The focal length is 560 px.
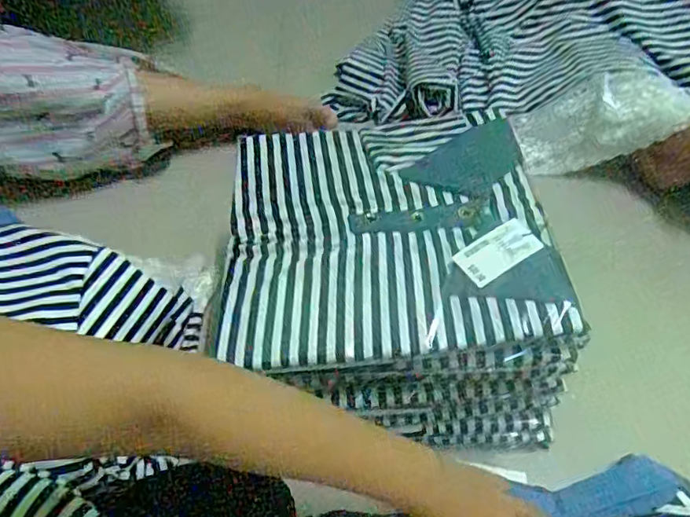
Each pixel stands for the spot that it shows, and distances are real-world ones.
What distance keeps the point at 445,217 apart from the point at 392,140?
0.394 feet

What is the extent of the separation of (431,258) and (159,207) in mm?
481

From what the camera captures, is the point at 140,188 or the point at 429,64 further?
the point at 429,64

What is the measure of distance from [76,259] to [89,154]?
0.286 metres

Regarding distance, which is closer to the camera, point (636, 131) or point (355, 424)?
point (355, 424)

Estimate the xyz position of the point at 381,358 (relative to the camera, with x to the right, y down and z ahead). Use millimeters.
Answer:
(27, 74, 412)

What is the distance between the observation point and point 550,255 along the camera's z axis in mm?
431

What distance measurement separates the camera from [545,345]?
409 mm

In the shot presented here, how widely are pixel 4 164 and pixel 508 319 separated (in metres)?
0.648

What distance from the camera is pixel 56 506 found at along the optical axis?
1.258 feet

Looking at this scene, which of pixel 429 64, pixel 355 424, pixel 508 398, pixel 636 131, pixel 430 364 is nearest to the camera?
pixel 355 424

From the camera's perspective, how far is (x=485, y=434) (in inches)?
20.37

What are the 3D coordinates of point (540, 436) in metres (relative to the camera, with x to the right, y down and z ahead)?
(0.181, 0.165, 0.516)

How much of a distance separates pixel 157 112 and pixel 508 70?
50.1 centimetres

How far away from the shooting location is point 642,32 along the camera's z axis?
2.526ft

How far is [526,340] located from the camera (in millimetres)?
406

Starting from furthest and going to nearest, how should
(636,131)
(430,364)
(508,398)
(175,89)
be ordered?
(175,89) > (636,131) > (508,398) > (430,364)

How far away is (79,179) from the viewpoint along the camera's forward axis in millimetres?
743

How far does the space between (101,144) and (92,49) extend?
4.75 inches

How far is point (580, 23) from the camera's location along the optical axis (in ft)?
2.586

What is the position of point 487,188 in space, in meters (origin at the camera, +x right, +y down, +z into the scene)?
(0.122, -0.060, 0.478)

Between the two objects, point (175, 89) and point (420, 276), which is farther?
point (175, 89)

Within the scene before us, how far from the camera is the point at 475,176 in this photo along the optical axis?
1.598ft
